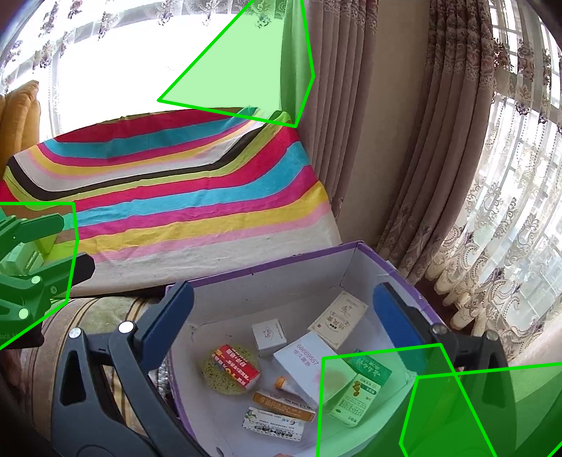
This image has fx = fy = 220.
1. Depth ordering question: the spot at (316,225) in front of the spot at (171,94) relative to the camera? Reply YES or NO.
YES
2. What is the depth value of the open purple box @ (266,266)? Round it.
28cm
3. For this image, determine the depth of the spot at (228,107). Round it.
68cm
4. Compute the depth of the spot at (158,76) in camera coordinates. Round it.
53cm
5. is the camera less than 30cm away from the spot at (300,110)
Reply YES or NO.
NO
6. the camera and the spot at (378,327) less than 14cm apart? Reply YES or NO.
NO
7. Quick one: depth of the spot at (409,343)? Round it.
6cm
